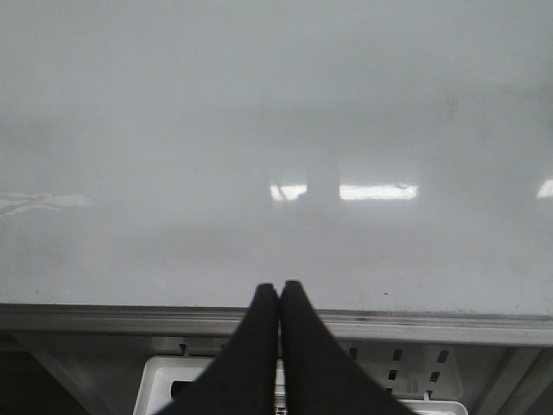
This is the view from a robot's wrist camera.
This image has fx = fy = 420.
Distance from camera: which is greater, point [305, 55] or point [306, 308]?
Point [305, 55]
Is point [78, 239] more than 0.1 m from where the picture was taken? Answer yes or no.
Yes
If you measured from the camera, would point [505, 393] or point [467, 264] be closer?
Point [467, 264]
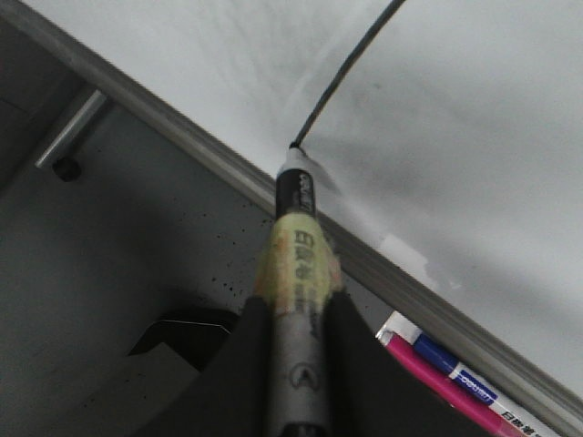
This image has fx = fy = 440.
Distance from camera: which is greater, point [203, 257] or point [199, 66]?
Point [203, 257]
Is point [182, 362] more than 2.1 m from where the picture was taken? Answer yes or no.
No
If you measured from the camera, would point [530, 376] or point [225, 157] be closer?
Point [530, 376]
